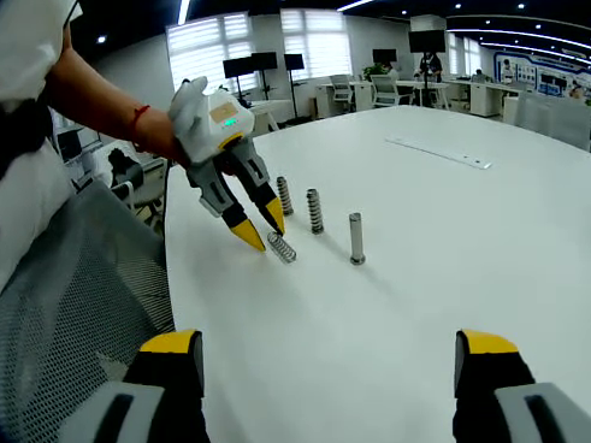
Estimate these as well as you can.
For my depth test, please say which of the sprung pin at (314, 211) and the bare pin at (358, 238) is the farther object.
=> The sprung pin.
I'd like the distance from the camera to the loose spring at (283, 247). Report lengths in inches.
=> It's about 12.2 in away.
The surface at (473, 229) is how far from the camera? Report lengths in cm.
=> It's 27.2 cm away.
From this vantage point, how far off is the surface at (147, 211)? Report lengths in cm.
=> 223.0 cm or so.
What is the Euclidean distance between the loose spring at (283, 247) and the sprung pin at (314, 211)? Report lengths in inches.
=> 2.4 in or so.
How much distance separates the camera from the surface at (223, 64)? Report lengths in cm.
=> Approximately 365.9 cm.
